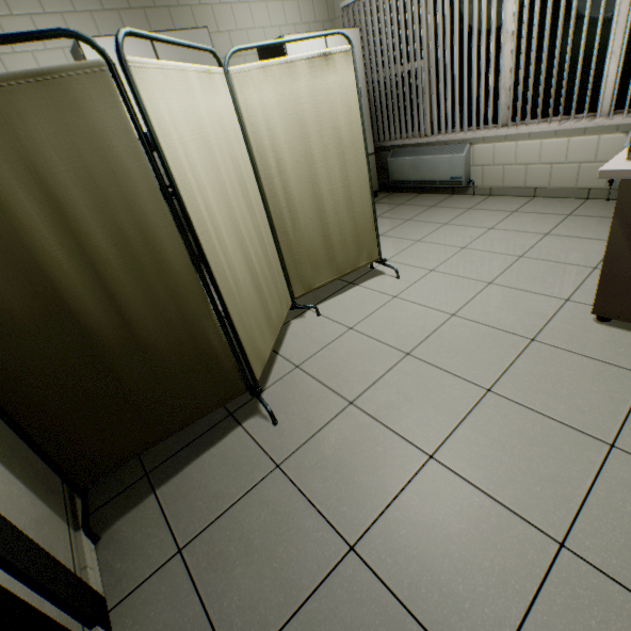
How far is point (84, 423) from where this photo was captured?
4.89 feet

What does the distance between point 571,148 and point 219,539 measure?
440 cm

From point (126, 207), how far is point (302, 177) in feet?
4.42

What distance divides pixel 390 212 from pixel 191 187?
3.50m

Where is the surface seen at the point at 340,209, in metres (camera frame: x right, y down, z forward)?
(0.19, -0.82, 2.60)

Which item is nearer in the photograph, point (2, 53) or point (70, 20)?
point (2, 53)

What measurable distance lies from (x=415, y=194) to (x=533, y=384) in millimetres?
3882

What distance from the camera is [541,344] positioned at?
1926mm

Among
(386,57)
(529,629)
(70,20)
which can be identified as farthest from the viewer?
(386,57)

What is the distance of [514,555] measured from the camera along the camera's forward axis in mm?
1160

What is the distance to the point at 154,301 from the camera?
1.48 metres

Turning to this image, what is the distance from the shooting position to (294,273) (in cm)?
261

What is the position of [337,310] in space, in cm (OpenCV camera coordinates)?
(17, -4, 271)

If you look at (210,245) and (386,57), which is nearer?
(210,245)

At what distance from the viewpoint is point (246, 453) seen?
175 centimetres

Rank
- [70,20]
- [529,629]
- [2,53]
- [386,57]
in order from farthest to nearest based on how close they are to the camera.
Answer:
[386,57]
[70,20]
[2,53]
[529,629]

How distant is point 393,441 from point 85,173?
5.48 feet

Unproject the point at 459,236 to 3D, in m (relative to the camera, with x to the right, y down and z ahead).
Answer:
(1.45, -0.80, 3.39)

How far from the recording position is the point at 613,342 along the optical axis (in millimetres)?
1824

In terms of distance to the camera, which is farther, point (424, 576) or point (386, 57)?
point (386, 57)

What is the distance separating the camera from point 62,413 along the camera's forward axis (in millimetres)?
1427

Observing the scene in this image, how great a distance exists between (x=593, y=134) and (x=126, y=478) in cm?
466

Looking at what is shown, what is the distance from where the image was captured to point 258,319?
2007mm
